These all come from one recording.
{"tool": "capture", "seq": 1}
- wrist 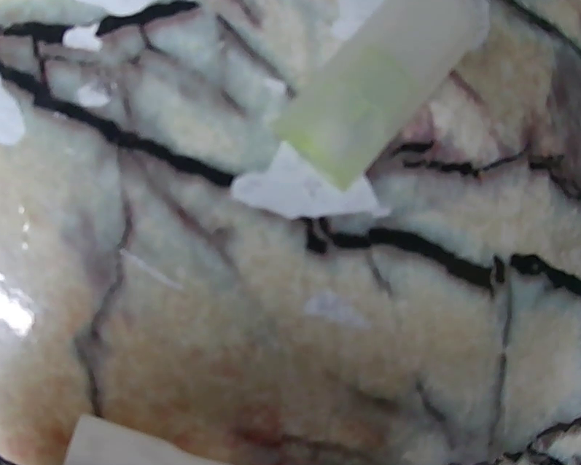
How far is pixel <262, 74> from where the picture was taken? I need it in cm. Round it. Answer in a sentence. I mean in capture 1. It's roughly 8 centimetres from the lens.
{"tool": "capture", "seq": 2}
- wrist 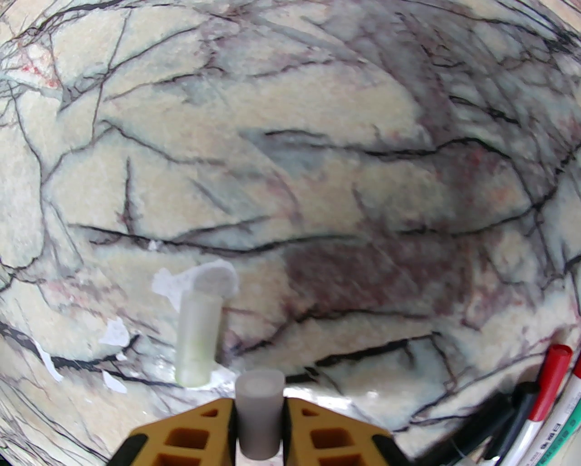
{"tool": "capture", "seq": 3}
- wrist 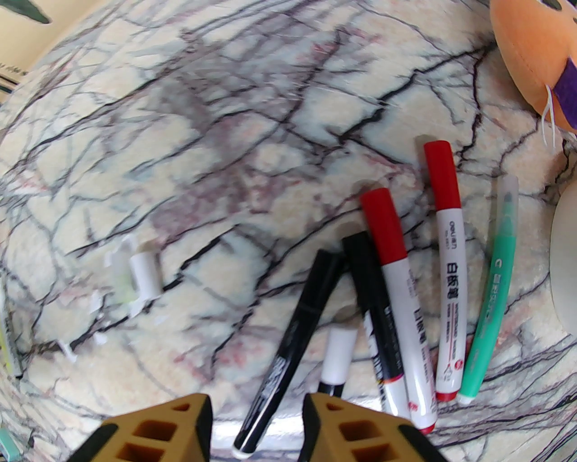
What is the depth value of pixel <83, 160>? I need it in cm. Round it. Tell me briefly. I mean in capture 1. About 7 centimetres from the camera.
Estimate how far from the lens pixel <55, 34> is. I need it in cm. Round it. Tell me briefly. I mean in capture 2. 13 centimetres or so.
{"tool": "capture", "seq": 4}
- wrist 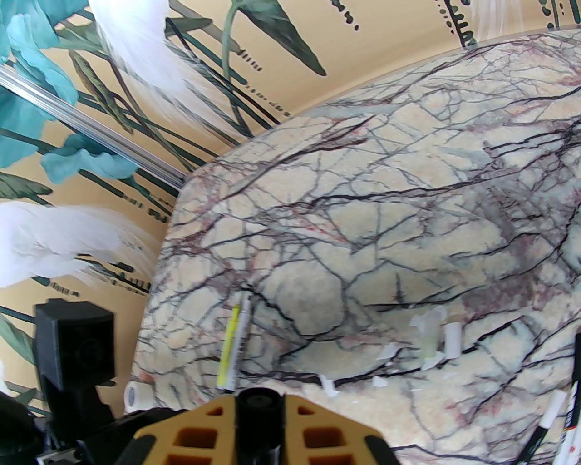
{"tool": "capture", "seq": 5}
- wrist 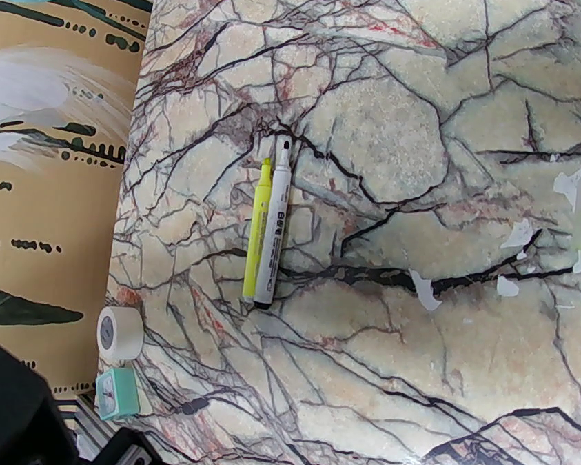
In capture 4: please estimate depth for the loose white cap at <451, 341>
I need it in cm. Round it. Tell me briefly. Estimated at 21 centimetres.
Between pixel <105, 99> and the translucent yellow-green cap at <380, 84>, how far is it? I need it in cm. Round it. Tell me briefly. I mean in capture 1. Approximately 4 centimetres.
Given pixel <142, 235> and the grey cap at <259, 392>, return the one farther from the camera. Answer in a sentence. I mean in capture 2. Pixel <142, 235> is deeper.
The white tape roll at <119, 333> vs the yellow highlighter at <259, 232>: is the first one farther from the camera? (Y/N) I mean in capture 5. Y.
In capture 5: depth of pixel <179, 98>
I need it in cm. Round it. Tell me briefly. Roughly 54 centimetres from the viewpoint.
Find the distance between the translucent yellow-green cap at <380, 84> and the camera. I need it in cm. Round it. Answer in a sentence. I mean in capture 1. The depth is 7 centimetres.
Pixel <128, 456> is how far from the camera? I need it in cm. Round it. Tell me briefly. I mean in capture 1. Close to 8 centimetres.
